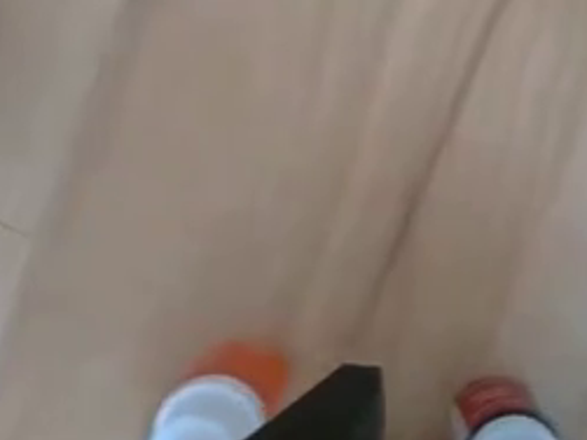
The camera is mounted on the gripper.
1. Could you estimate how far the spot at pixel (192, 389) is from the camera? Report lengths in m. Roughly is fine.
0.13
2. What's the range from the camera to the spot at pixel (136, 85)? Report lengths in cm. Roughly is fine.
16
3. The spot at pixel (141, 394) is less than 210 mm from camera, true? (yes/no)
yes
